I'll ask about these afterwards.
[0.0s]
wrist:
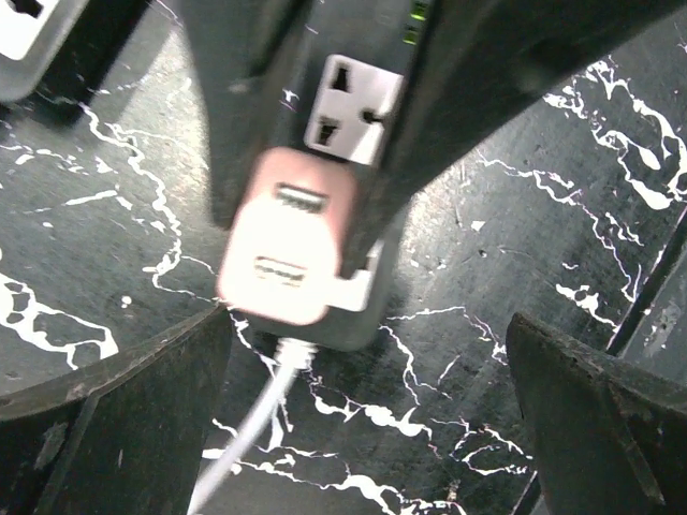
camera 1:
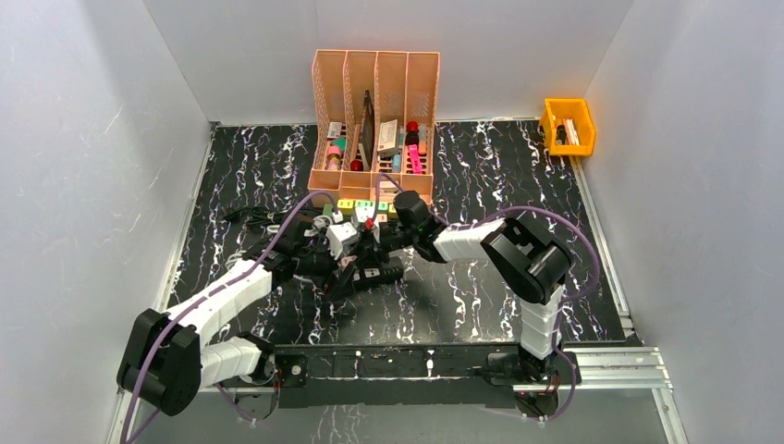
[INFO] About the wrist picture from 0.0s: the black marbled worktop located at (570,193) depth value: 22 centimeters
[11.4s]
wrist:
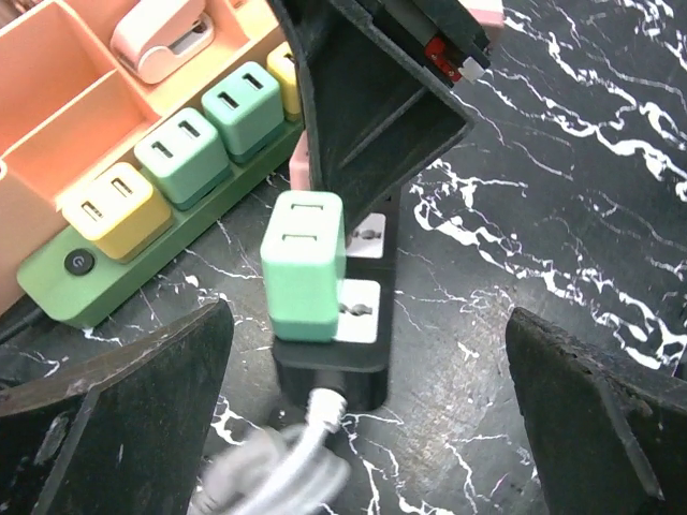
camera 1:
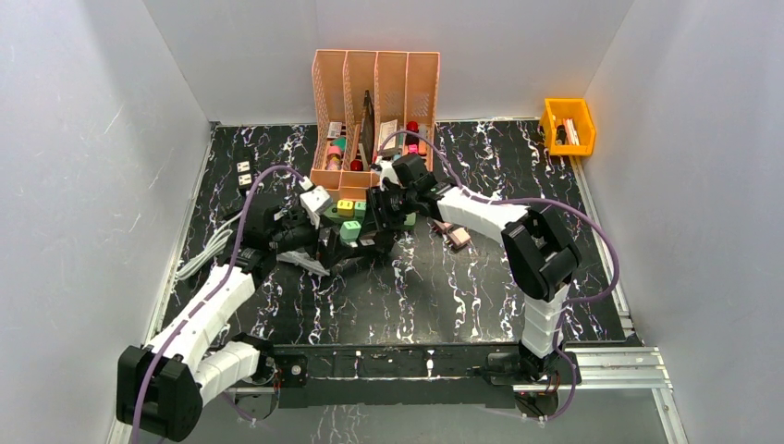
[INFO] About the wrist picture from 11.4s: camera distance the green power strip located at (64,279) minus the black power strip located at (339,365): 9 centimeters
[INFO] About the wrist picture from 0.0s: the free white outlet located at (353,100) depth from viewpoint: 16 centimeters
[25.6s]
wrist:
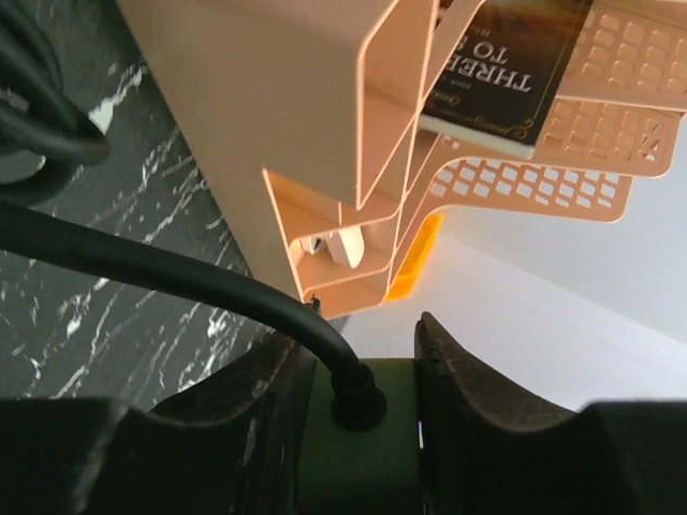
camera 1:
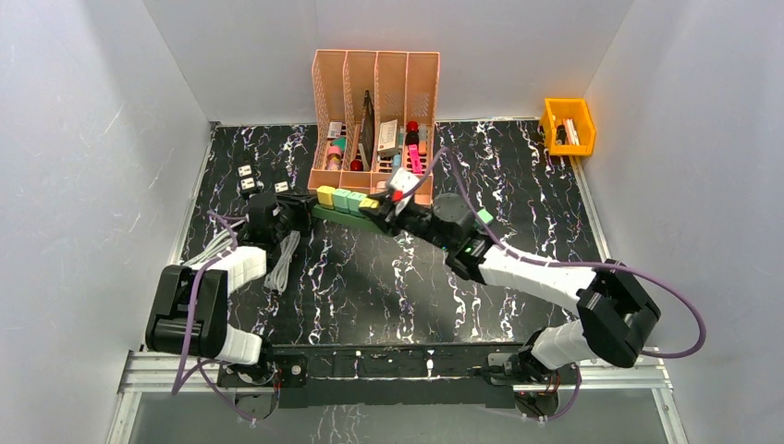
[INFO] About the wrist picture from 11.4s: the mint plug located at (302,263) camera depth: 16 centimeters
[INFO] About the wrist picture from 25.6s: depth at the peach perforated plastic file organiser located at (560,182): 48 centimeters
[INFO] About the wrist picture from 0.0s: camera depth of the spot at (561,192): 22 centimeters
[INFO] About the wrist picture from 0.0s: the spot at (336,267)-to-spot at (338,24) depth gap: 8 centimeters
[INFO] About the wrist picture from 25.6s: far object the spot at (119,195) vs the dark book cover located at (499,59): the dark book cover located at (499,59)
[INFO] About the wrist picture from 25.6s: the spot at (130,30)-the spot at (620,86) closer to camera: the spot at (130,30)
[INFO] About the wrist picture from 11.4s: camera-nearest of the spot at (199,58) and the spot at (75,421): the spot at (75,421)
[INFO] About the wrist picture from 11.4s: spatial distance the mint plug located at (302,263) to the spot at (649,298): 29 centimeters
